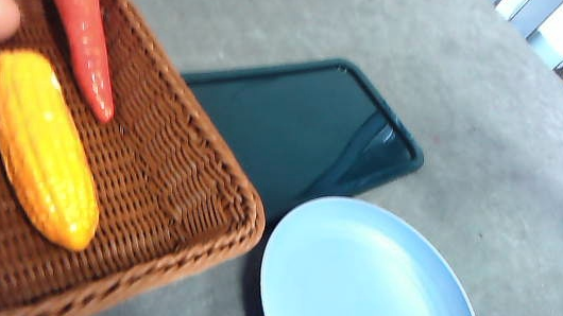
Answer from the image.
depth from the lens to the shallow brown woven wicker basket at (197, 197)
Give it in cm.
~34.0cm.
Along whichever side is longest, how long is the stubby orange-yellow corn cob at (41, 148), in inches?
~5.3in.
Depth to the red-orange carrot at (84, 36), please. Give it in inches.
~13.8in.
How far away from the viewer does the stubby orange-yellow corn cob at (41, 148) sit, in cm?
~28.0cm.
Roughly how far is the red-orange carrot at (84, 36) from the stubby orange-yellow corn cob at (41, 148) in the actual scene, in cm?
~11.7cm.
